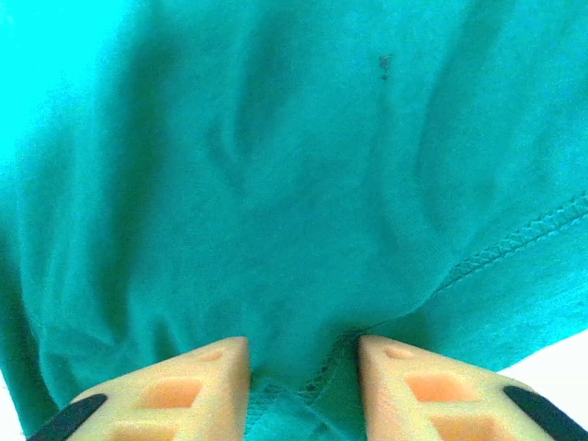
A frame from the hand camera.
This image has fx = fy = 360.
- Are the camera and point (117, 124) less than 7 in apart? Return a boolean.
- True
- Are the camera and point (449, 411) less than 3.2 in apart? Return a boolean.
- True
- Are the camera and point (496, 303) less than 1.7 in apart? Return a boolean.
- False
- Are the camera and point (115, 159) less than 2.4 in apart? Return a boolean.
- False
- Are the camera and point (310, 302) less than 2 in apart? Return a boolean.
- False
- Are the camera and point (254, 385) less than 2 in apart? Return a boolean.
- False
